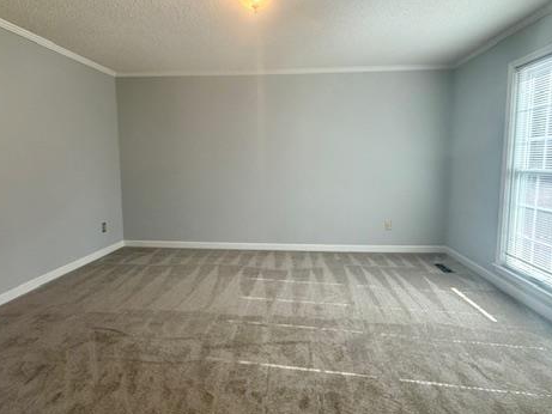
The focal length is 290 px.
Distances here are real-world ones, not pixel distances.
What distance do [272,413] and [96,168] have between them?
3.55 m

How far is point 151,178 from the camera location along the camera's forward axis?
4.24 meters

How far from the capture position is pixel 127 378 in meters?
1.79

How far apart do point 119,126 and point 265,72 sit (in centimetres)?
224

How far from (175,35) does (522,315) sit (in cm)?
400

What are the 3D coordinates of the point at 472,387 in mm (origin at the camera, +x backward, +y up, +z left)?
(-1724, -1009, -1111)

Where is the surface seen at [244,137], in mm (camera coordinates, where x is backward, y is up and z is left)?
(-4054, 1012, 444)

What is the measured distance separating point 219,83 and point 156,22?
1511 millimetres

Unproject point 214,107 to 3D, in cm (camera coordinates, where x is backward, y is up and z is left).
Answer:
(-402, 143, 87)

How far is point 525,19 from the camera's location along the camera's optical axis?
246cm

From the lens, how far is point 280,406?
1593 mm

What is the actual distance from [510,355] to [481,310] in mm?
624

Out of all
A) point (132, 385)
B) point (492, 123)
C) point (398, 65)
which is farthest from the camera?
point (398, 65)

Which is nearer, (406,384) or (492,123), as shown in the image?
(406,384)

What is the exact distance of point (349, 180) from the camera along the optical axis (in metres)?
4.04

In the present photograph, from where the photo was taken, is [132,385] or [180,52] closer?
[132,385]

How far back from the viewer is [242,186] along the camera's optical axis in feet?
13.7

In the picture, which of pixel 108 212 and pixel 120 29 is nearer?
pixel 120 29

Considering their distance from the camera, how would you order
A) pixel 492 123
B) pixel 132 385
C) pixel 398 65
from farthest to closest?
pixel 398 65, pixel 492 123, pixel 132 385

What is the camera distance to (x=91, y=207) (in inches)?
146

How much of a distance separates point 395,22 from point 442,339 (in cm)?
264

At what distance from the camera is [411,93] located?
3.80 metres

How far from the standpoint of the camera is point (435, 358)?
197cm
